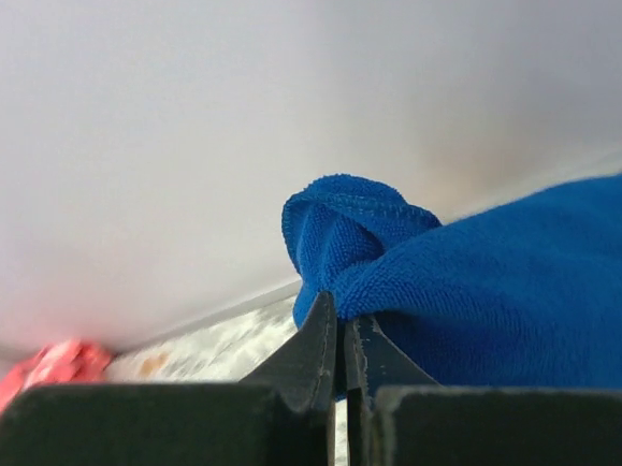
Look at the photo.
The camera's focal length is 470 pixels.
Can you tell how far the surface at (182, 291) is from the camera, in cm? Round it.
75 cm

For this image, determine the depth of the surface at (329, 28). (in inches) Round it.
15 in

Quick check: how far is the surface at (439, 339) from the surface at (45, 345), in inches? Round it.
39 in

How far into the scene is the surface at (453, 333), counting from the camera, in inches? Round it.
5 in

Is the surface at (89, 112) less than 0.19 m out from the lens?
No

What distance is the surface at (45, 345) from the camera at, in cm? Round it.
94 cm

